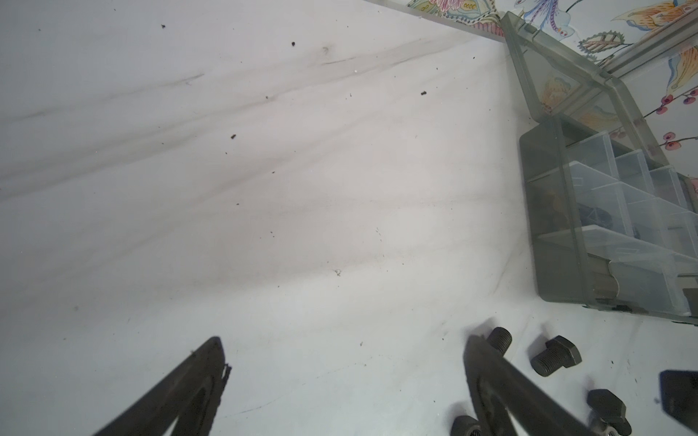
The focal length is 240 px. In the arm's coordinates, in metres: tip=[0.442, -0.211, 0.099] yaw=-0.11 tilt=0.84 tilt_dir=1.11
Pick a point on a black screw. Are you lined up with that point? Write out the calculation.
Black screw: pixel (561, 355)
Spot straight below the gripper: (301, 326)
Offset right in the image ≈ 0.239 m
Offset up in the image ≈ -0.031 m
Image right, in the arm's axes = (cos(yaw), sin(yaw)) = (cos(-0.11), sin(-0.11)) = (0.994, -0.110)
Image up, in the arm's axes = (-sin(yaw), cos(yaw)) = (0.110, 0.994)
Move = offset right × image right + offset up × image up = 0.239 × (0.994, -0.110) + (-0.031) × (0.110, 0.994) = (0.234, -0.057) m
Goal = tip + move = (0.442, -0.211) + (0.234, -0.057) = (0.676, -0.268) m
Length of the move = √(0.234² + (-0.057)²) = 0.241 m
Lined up (within 0.02 m)? 0.241 ≥ 0.02, so no
